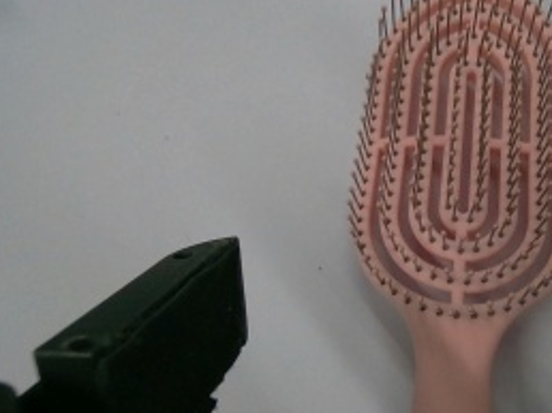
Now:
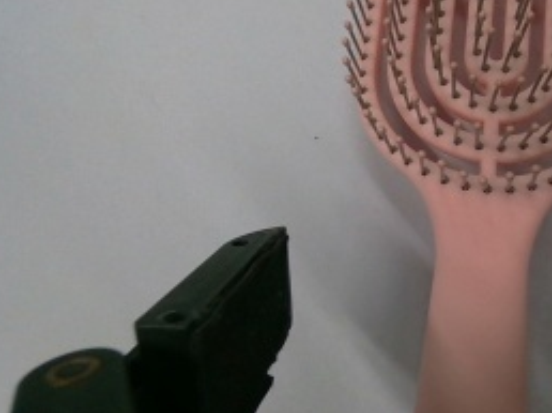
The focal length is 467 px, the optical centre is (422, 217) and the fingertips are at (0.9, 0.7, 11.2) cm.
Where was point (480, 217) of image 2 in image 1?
[451, 336]
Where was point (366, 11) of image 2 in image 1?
[364, 172]
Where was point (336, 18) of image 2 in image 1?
[342, 186]
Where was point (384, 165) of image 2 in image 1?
[375, 295]
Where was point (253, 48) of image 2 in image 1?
[272, 199]
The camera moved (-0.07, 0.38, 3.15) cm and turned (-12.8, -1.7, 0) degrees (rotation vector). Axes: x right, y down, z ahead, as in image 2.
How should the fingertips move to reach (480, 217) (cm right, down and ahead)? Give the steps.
Same point in image 1: (451, 336)
Lens distortion: small
Corrected for the turn = (451, 336) rotated by (12.8, 1.7, 0) degrees = (464, 229)
Disparity in x = 464 − 480 = -16 px
Pixels from centre = 464 − 422 = 42 px
Depth = (focal length × move right − pixels from centre × move ahead) / disparity = (467 × (-0.07) − 42 × 3.15) / (-16) = (-32.69 − 132.3) / (-16) = -164.99 / (-16) = 10.3 cm
Right of the camera = (x − centre x) × depth / focal length = (480 − 422) × 10.3 / 467 = 1.3 cm
Down from the camera = (y − centre y) × depth / focal length = (217 − 217) × 10.3 / 467 = 0.0 cm
From the fingertips = (right, down, depth) − fingertips = (1.3, 0.0, 10.3) − (0.9, 0.7, 11.2) = (0.4, -0.7, -0.9) cm
Would the fingertips close on that exact spot? yes
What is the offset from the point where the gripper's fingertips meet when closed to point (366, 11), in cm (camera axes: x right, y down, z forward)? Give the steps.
Same point in image 1: (364, 172)
Lens distortion: small
Corrected for the turn = (364, 172) rotated by (12.8, 1.7, 0) degrees = (376, 63)
Disparity in y = 63 − 11 = 52 px
Pixels from centre = 63 − 217 = -154 px
Depth = (focal length × move down − pixels from centre × move ahead) / disparity = (467 × 0.38 − (-154) × 3.15) / 52 = (177.46 − (-485.1)) / 52 = 662.56 / 52 = 12.7 cm
Right of the camera = (x − centre x) × depth / focal length = (366 − 422) × 12.7 / 467 = -1.5 cm
Down from the camera = (y − centre y) × depth / focal length = (11 − 217) × 12.7 / 467 = -5.6 cm
From the fingertips = (right, down, depth) − fingertips = (-1.5, -5.6, 12.7) − (0.9, 0.7, 11.2) = (-2.4, -6.3, 1.5) cm
Would the fingertips close on that exact spot? no
